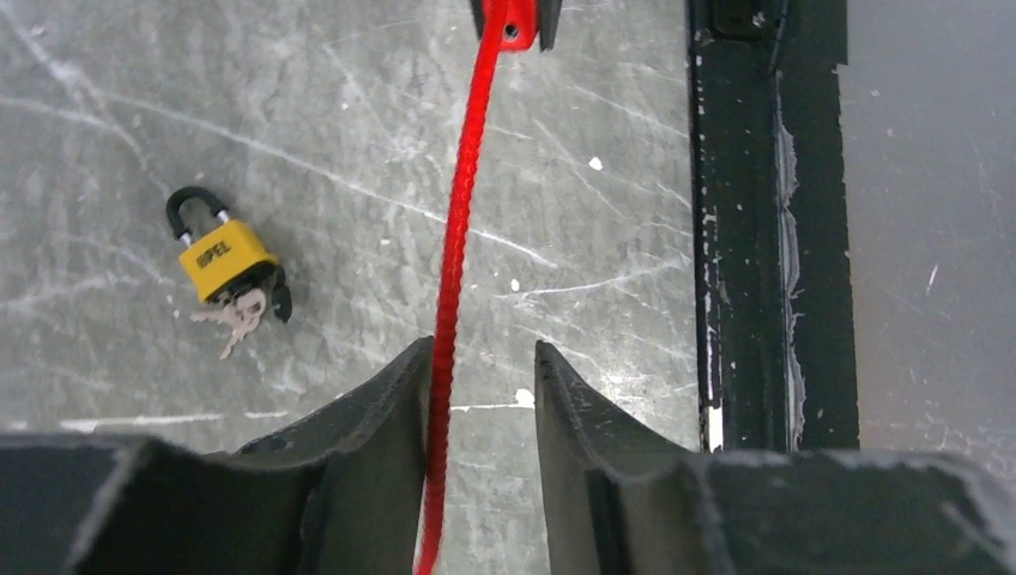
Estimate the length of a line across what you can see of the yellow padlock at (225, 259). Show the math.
Physical size ≈ 4.8 cm
Opposite edges: (196, 287), (254, 234)
Apparent size = sqrt((254 - 196)^2 + (287 - 234)^2) = 79 px
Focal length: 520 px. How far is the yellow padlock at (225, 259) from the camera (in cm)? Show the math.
Distance from the camera = focal length * physical size / apparent size = 520 * 4.8 / 79 = 31.6 cm
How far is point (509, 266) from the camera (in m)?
0.368
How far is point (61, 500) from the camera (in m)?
0.032
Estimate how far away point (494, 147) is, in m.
0.370
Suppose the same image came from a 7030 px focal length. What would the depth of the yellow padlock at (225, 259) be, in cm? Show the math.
Distance from the camera = focal length * physical size / apparent size = 7030 * 4.8 / 79 = 427.1 cm
